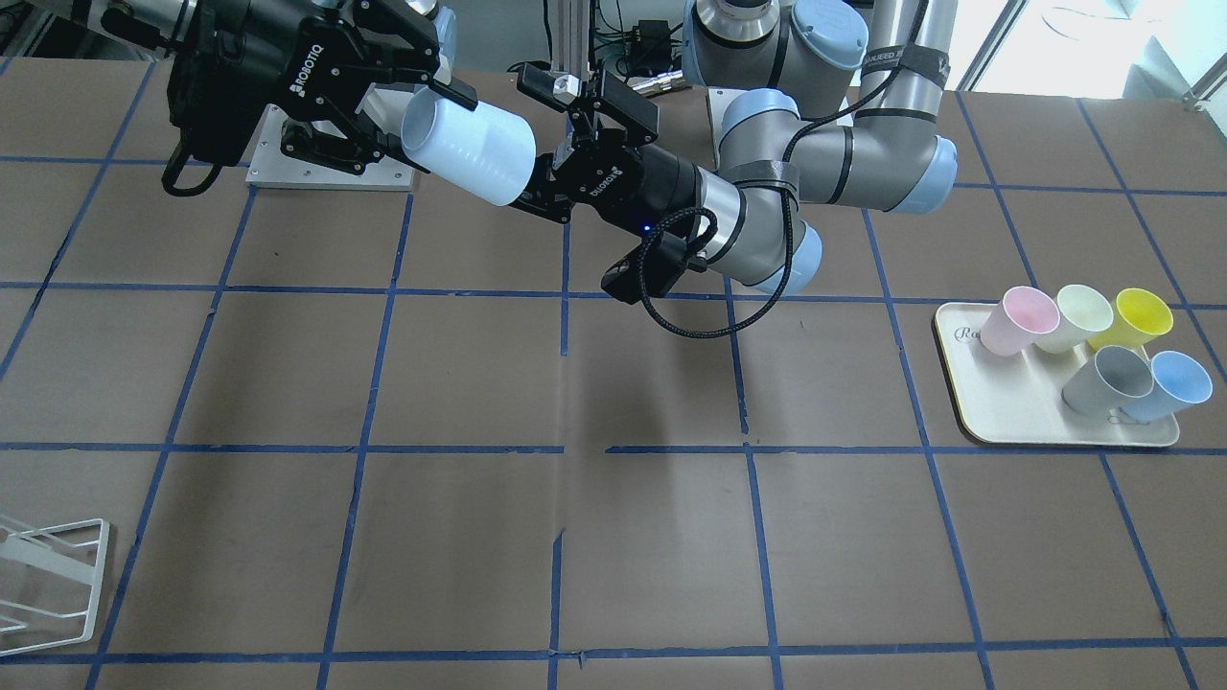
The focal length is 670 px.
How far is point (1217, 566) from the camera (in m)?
0.81
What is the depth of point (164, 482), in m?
0.80
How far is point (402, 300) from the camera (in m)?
0.95
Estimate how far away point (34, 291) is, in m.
0.93
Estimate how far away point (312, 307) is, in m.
0.94
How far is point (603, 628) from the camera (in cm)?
74.6
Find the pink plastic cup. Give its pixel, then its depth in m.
(1023, 315), 0.935 m
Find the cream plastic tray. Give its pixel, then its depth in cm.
(1016, 398), 91.4 cm
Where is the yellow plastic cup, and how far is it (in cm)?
(1139, 315), 93.2 cm
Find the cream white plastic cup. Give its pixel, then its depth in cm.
(1083, 312), 93.1 cm
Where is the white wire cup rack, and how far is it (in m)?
(74, 553), 0.755 m
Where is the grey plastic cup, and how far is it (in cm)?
(1105, 382), 85.8 cm
